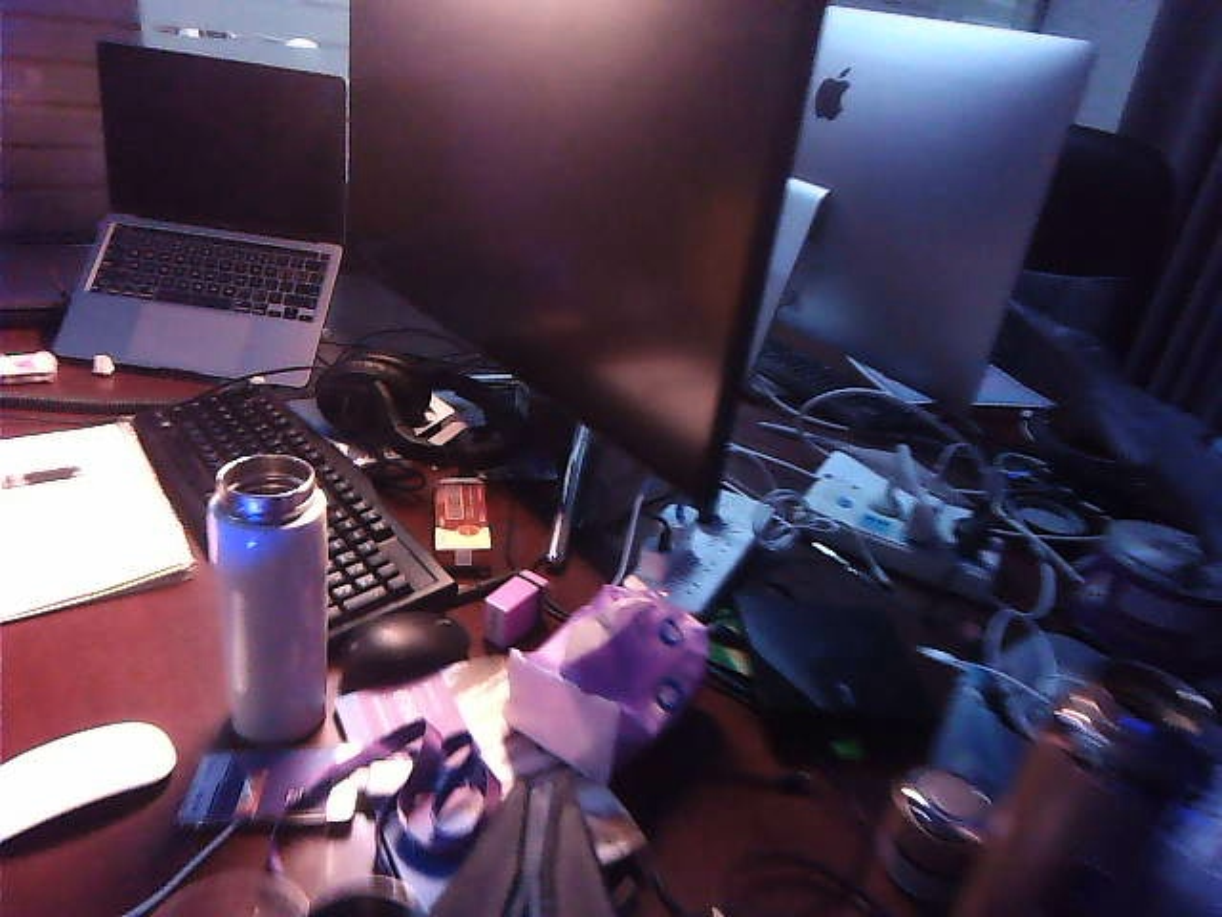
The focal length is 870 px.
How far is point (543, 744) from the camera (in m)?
0.61
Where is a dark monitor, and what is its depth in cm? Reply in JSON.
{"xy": [569, 167], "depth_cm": 74.7}
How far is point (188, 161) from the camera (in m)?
1.09
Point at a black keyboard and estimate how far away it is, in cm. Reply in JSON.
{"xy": [149, 262], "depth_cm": 110.2}
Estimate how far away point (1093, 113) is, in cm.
255.9
